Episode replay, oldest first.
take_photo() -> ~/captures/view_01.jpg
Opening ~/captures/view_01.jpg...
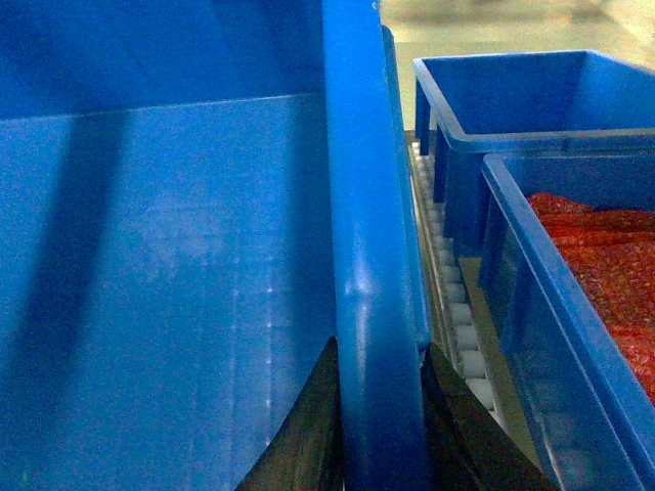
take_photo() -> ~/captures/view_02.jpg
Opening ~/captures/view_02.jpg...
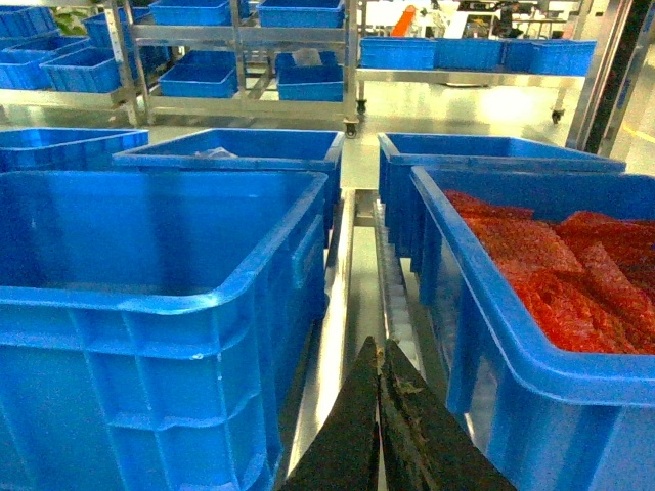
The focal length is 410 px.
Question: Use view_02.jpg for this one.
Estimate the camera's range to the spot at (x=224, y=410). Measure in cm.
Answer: about 22.0cm

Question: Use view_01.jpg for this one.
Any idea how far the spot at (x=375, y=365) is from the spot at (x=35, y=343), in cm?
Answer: about 25.8cm

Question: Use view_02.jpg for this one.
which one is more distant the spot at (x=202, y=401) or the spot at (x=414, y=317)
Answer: the spot at (x=414, y=317)

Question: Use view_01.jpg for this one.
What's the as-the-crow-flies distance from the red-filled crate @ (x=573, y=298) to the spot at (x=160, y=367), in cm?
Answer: about 25.7cm

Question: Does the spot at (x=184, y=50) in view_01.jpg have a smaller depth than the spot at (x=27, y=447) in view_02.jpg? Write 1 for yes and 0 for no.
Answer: 0

